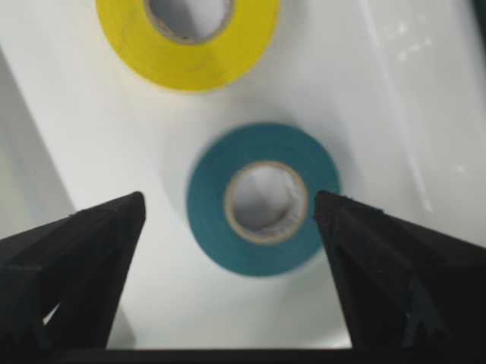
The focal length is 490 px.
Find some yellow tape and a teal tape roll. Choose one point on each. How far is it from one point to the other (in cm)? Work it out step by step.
Yellow tape: at (211, 64), depth ≈ 20.5 cm
Teal tape roll: at (267, 142), depth ≈ 21.3 cm
Offset across the image ≈ 4.0 cm
Depth offset = 21.3 - 20.5 = 0.8 cm
Total distance = sqrt(offset across the image^2 + depth offset^2) = sqrt(4.0^2 + 0.8^2) = 4.1 cm
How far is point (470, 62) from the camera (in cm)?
20.5
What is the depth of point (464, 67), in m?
0.208
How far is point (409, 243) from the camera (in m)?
0.103
